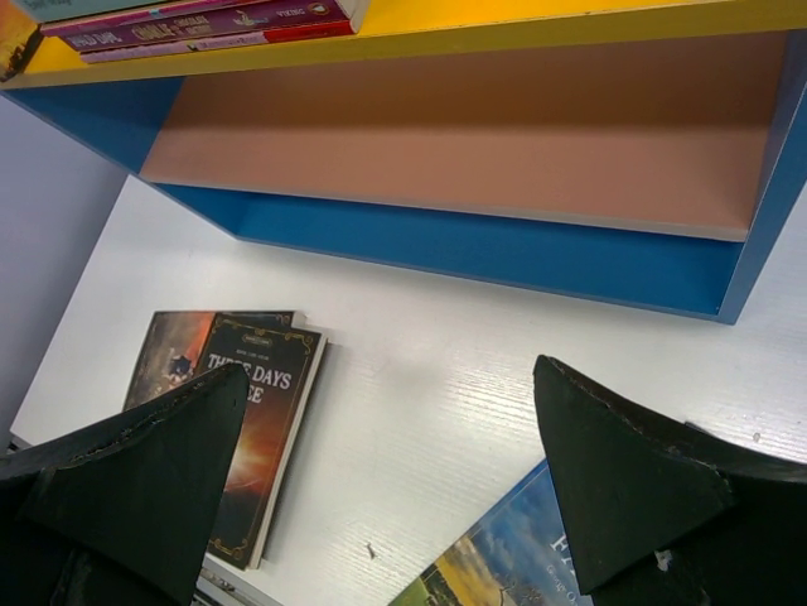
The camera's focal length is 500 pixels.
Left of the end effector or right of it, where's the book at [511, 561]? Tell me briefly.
With the gripper as reference, the book at [511, 561] sits to the right.

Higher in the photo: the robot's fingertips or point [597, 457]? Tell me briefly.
The robot's fingertips are higher in the photo.

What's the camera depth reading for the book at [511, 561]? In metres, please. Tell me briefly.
The depth of the book at [511, 561] is 0.341 m.

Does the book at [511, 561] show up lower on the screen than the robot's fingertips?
Yes.

